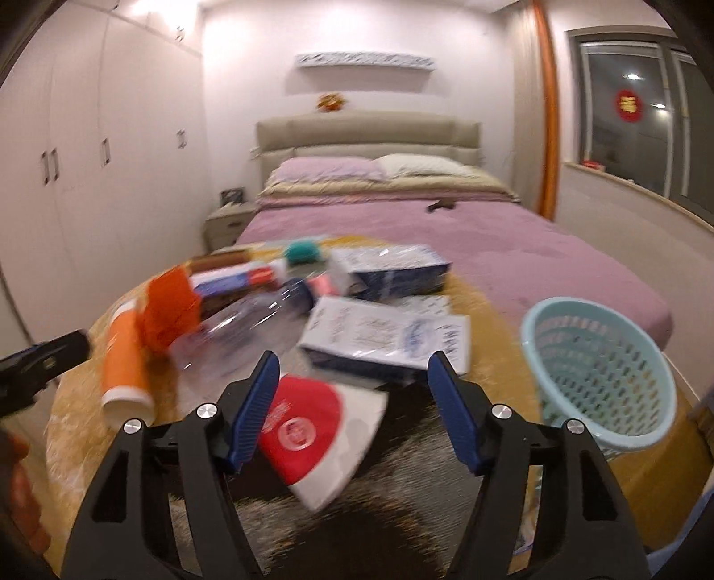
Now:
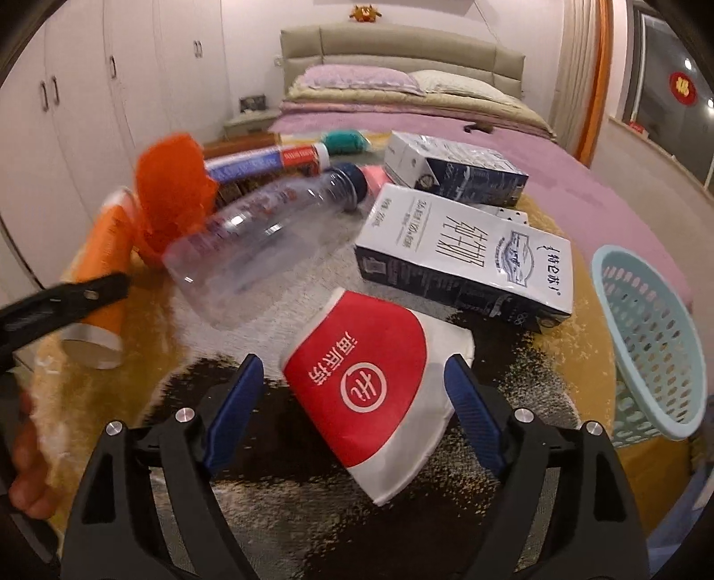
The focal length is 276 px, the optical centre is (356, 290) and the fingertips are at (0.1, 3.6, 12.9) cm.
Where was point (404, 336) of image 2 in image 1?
[326, 400]
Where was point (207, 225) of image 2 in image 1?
[197, 329]
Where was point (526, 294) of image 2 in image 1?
[422, 367]
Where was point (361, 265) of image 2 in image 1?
[310, 355]
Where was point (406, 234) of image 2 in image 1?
[334, 333]
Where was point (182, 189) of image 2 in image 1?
[179, 304]
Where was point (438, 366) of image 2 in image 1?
[351, 419]
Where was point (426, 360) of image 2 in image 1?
[343, 417]
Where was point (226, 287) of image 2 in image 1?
[213, 373]
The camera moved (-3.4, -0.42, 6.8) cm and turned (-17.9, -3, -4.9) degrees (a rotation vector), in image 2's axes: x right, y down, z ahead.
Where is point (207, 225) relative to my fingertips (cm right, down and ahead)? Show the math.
In image 1: (197, 329)
Lens distortion: too large to triangulate
Depth ~ 14.6 cm
Right of the camera ~ -9.0 cm
Down from the camera ~ -3.9 cm
From the fingertips = (right, down, depth) - fingertips = (-9.0, -3.9, 14.6) - (0.1, 3.6, 12.9) = (-9.1, -7.5, 1.7) cm
Between the fingers? no
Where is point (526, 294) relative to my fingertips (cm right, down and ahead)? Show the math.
In image 1: (422, 367)
Lens distortion: too large to triangulate
Depth ~ 12.8 cm
Right of the camera ~ 9.1 cm
Down from the camera ~ 0.2 cm
From the fingertips = (right, down, depth) - fingertips = (9.1, 0.2, 12.8) - (0.1, 3.6, 12.9) = (9.0, -3.4, -0.1) cm
Between the fingers? no
